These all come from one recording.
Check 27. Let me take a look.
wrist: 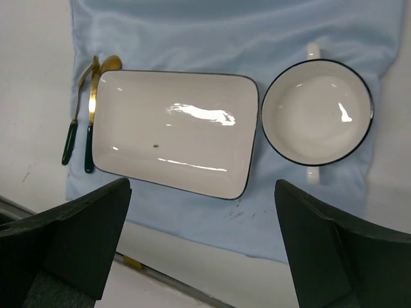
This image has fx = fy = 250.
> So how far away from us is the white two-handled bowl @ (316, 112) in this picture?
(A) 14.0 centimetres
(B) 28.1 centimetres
(B) 28.1 centimetres
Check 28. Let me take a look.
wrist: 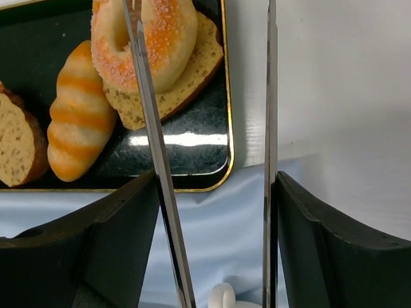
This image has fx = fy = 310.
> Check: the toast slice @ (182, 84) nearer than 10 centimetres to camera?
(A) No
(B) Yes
(A) No
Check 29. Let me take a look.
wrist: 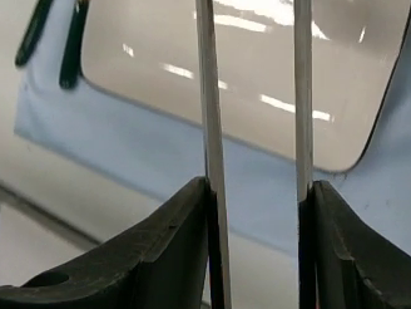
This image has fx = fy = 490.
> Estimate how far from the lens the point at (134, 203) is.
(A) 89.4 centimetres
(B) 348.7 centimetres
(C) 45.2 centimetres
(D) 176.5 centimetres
(C) 45.2 centimetres
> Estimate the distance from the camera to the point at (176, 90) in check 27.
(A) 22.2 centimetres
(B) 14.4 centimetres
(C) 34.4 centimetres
(C) 34.4 centimetres
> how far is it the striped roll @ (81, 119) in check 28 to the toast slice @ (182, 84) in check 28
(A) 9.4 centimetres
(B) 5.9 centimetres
(A) 9.4 centimetres
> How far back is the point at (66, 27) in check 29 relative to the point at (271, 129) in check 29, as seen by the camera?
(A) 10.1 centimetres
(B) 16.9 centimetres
(A) 10.1 centimetres
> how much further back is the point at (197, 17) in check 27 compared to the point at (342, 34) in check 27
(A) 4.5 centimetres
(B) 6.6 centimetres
(B) 6.6 centimetres
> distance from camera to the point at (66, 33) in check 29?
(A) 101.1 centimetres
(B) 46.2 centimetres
(B) 46.2 centimetres
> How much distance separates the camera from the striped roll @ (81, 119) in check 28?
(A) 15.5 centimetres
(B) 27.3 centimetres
(B) 27.3 centimetres
